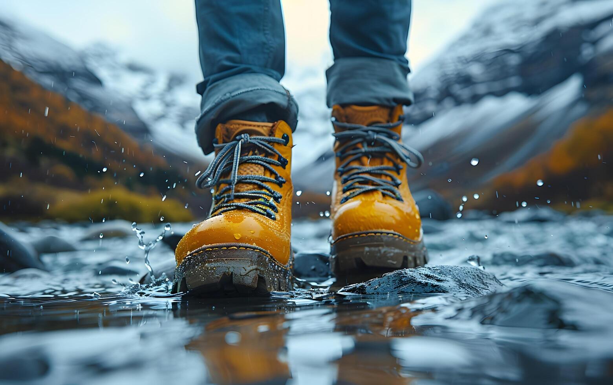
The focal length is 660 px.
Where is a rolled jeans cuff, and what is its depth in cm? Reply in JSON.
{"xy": [241, 103], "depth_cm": 74.4}
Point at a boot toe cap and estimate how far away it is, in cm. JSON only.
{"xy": [236, 235], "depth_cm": 63.4}
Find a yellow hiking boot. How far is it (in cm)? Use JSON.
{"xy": [373, 196], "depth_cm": 80.0}
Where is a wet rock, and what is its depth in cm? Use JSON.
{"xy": [429, 281], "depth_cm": 57.2}
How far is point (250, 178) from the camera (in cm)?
72.2
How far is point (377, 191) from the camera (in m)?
0.810
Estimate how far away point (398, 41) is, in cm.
90.0
